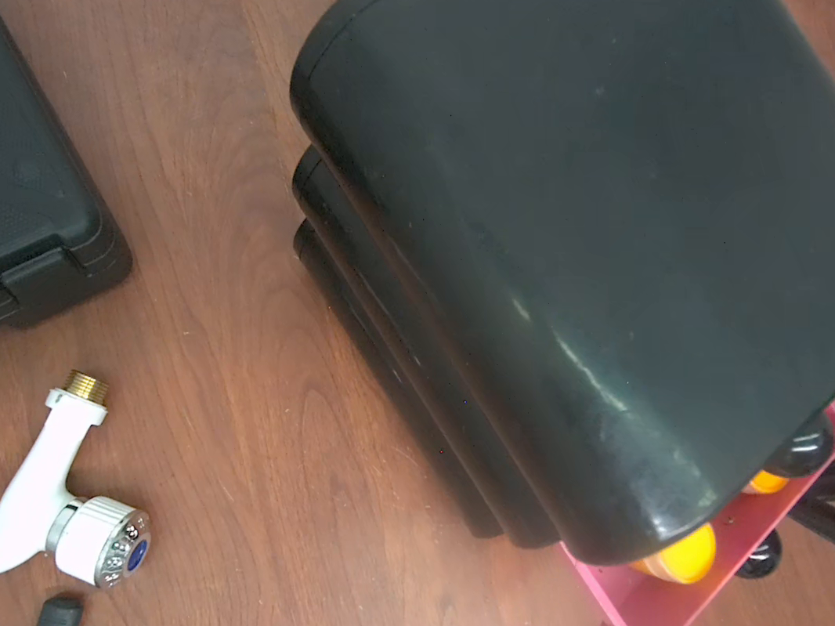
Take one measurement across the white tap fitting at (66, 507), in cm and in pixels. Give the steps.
Actual size ≈ 7.4 cm
Opposite edges: (16, 474), (142, 558)
Size in the image = √((142 − 16)² + (558 − 474)²) = 151 px
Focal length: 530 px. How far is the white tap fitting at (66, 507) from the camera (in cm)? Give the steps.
Distance from the camera = focal length × actual size ÷ size in the image = 530 × 7.4 ÷ 151 = 26.0 cm
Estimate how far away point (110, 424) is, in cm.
29.6
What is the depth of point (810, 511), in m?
0.314
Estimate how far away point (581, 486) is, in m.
0.175
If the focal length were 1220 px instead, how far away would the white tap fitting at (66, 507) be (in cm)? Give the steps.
Distance from the camera = focal length × actual size ÷ size in the image = 1220 × 7.4 ÷ 151 = 59.8 cm
